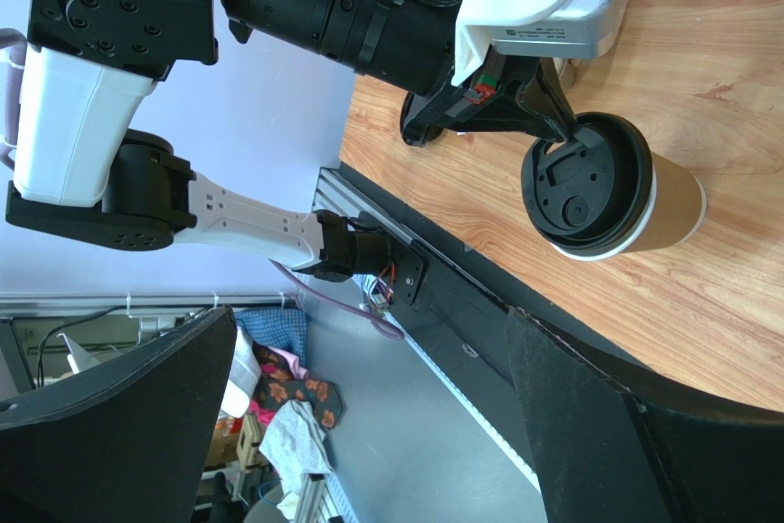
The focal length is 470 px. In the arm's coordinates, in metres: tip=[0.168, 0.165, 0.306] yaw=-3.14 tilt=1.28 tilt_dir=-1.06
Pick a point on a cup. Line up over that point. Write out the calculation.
Cup: at (611, 191)
Where the gripper would land: (766, 310)
Gap right in the image ≈ -0.027 m
Gap up in the image ≈ 0.070 m
Image right, in the arm's axes = (cos(yaw), sin(yaw)) = (cos(-3.14), sin(-3.14)) = (-1.000, -0.002)
Image up, in the arm's axes = (-sin(yaw), cos(yaw)) = (0.002, -1.000)
Move = gap right × image right + gap up × image up = -0.027 × (-1.000, -0.002) + 0.070 × (0.002, -1.000) = (0.027, -0.070) m
Goal = tip + move = (0.168, 0.165) + (0.027, -0.070) = (0.195, 0.095) m
Length of the move = √(0.027² + (-0.070)²) = 0.075 m
Lined up before moving (within 0.02 m)? 0.075 ≥ 0.02, so no
